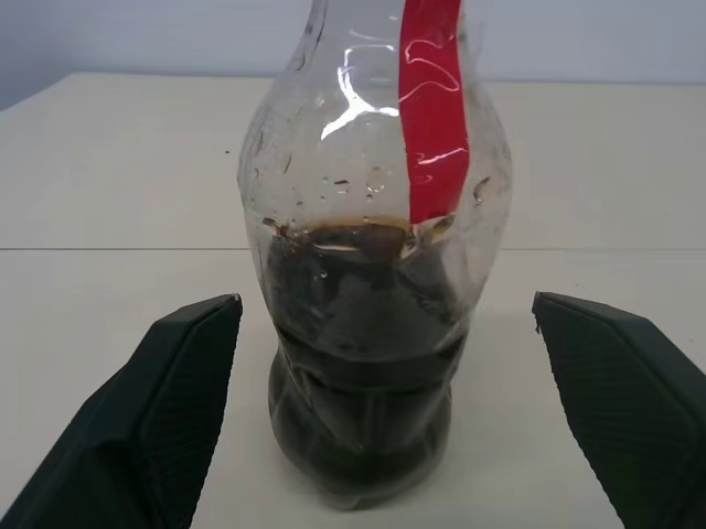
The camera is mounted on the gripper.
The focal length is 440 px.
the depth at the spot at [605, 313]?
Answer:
80 millimeters
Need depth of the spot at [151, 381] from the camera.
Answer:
64 millimeters
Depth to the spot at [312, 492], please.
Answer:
142 millimeters
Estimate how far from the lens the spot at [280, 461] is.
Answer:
147 millimeters
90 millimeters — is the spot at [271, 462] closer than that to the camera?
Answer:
No
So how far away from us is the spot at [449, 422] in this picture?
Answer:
152 millimeters
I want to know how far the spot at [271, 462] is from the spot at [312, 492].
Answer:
17 millimeters
